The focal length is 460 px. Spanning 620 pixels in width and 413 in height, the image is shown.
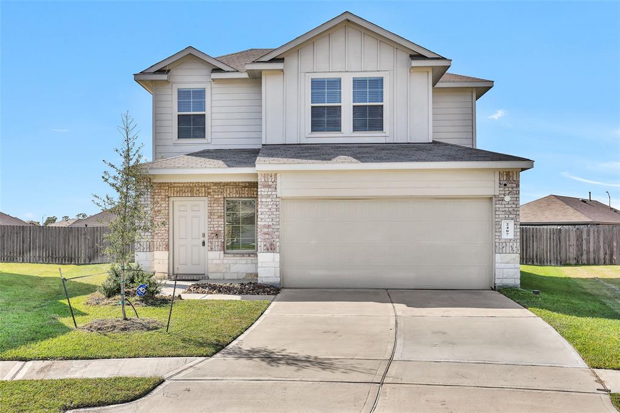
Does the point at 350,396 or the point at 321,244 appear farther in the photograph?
the point at 321,244

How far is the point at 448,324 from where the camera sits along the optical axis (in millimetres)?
7988

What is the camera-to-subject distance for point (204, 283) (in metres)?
11.6

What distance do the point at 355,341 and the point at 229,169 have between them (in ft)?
21.6

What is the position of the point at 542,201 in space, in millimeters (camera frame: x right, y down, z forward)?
(13376, -262, 26234)

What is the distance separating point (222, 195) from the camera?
1291cm

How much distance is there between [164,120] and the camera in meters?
14.3

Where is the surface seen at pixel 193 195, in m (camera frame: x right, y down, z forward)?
(-3.32, -0.32, 12.96)

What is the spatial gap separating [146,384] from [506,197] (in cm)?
928

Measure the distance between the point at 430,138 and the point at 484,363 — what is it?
799 centimetres

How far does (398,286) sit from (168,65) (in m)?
9.56

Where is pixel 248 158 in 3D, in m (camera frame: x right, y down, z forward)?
(-1.75, -1.35, 12.94)

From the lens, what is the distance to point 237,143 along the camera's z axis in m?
14.1

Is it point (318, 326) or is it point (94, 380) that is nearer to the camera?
point (94, 380)

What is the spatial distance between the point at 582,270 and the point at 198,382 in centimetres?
1550

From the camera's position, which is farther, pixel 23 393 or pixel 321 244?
pixel 321 244

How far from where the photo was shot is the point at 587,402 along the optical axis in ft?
15.8

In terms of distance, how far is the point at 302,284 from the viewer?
1170cm

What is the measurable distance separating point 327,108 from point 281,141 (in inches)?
63.6

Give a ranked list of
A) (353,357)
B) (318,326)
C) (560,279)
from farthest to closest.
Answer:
1. (560,279)
2. (318,326)
3. (353,357)

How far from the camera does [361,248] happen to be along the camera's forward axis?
11.6 metres

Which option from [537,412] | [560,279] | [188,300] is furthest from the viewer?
[560,279]

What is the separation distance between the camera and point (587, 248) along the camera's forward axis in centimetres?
1800
